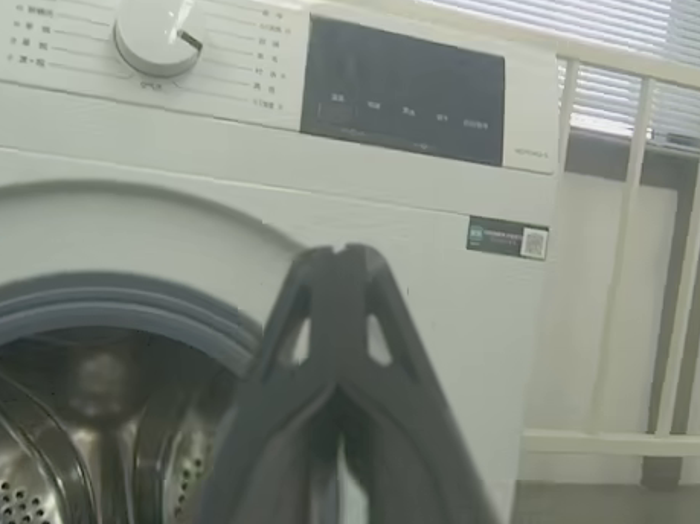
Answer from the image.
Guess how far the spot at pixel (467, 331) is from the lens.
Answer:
About 54.8 cm from the camera.
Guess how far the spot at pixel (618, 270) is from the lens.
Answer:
About 162.0 cm from the camera.
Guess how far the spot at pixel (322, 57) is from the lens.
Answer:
About 52.2 cm from the camera.
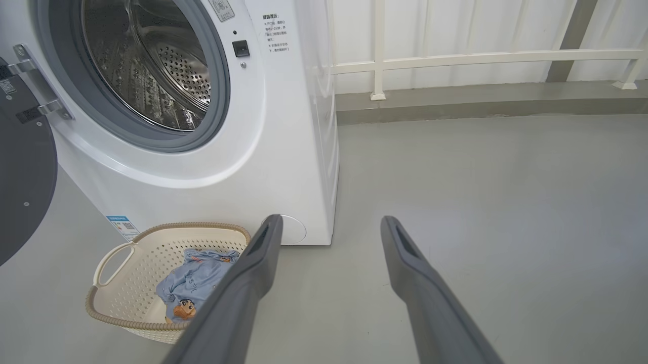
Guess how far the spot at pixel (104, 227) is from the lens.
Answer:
About 79.2 cm from the camera.
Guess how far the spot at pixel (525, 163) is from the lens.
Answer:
About 80.7 cm from the camera.
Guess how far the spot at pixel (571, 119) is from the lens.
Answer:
About 99.1 cm from the camera.
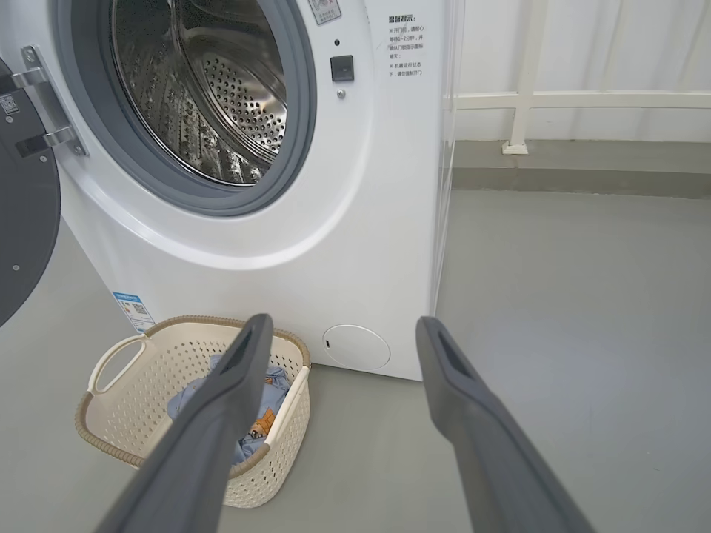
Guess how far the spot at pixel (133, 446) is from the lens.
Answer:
About 50.7 cm from the camera.
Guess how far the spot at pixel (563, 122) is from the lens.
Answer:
About 115.6 cm from the camera.
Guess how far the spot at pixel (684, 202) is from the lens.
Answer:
About 97.7 cm from the camera.
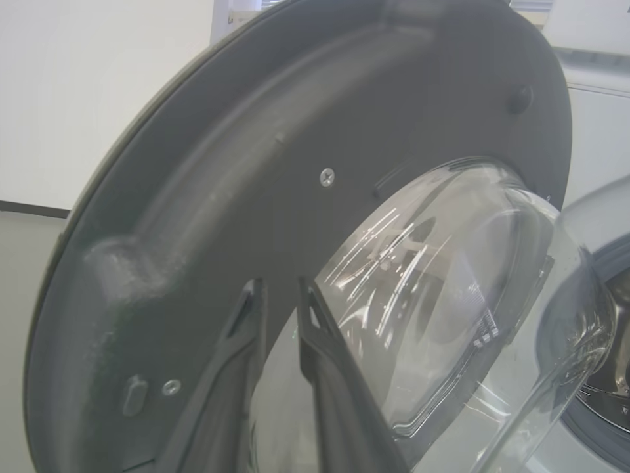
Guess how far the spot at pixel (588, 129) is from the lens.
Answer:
About 35.6 cm from the camera.
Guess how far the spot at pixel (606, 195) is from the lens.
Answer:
About 36.1 cm from the camera.
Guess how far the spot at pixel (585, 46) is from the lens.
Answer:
About 34.6 cm from the camera.
